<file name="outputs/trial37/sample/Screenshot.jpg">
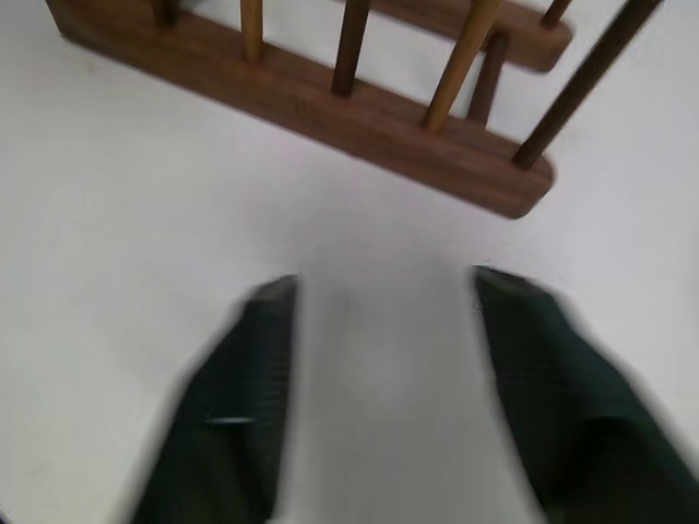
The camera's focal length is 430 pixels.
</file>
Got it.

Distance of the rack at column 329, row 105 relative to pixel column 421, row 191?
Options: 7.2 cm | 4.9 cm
4.9 cm
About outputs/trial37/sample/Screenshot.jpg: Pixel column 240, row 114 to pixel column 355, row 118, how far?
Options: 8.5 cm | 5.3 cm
5.3 cm
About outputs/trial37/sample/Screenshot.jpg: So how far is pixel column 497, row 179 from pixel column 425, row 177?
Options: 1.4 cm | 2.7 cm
2.7 cm
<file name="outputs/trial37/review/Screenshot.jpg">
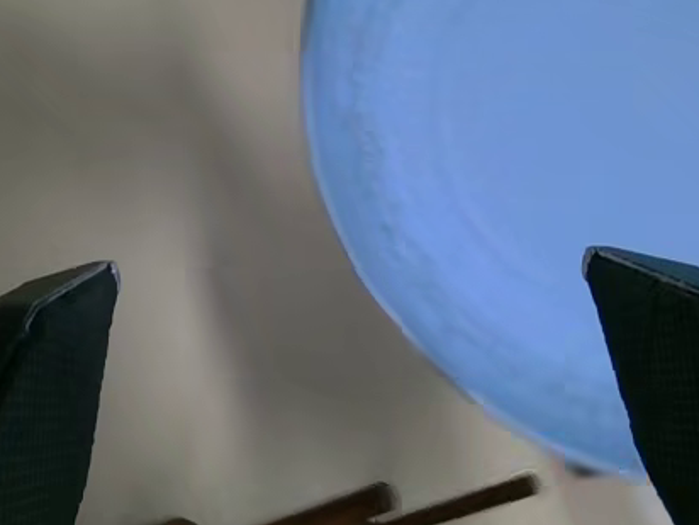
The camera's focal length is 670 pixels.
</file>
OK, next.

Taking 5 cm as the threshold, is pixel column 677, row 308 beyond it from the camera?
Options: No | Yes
Yes
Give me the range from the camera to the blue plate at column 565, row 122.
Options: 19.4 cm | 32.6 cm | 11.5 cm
19.4 cm
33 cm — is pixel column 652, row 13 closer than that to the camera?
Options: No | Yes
Yes
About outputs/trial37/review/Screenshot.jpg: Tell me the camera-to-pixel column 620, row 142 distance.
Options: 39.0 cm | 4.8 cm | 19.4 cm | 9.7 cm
19.4 cm
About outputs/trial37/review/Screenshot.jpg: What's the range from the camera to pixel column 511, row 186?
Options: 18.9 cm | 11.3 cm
18.9 cm
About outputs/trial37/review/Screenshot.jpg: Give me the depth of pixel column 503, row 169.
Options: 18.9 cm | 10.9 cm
18.9 cm
